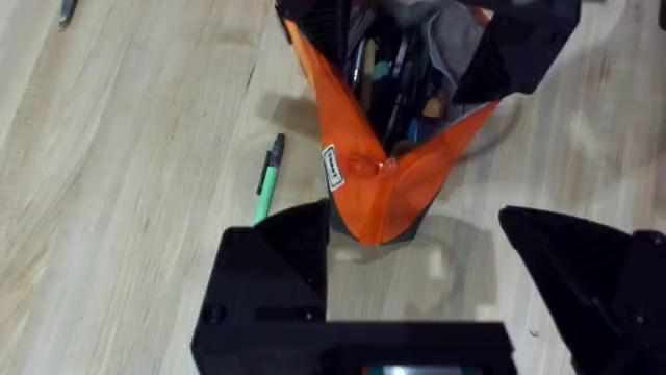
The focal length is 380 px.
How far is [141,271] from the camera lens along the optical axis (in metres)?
0.356

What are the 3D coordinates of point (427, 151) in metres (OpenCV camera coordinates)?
(0.069, -0.029, 0.271)

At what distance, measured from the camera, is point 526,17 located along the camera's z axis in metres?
0.200

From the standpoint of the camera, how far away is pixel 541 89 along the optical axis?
369mm

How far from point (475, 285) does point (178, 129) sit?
319 mm

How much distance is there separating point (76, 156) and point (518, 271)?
0.438 m

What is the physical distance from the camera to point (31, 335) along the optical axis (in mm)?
351

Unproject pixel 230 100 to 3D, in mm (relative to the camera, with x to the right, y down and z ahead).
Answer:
(-100, -92, 382)

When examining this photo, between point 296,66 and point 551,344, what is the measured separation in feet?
1.142

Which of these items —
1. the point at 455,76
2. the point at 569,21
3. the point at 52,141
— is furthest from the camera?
the point at 52,141

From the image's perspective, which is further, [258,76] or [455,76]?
[258,76]

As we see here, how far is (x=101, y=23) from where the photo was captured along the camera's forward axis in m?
0.405

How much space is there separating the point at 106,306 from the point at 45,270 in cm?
7.2

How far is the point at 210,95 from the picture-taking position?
384 millimetres

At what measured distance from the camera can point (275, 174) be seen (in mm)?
360

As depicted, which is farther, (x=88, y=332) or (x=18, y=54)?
(x=18, y=54)

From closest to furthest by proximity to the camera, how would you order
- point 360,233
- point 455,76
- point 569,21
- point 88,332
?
point 569,21
point 360,233
point 455,76
point 88,332

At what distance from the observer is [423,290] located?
341 mm

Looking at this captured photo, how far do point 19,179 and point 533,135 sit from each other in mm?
506

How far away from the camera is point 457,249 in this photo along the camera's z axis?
1.134 feet

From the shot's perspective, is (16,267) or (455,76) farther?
(16,267)

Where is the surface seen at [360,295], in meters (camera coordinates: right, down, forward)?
(0.028, 0.094, 0.343)

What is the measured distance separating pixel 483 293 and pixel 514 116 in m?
0.170
